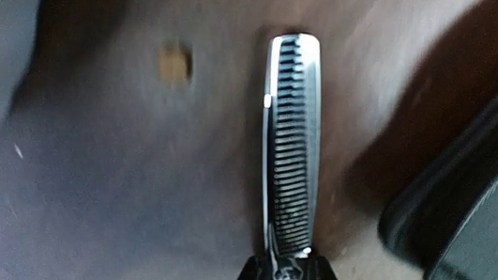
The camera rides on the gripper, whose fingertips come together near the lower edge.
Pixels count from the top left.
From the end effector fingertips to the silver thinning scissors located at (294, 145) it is 0.047m.
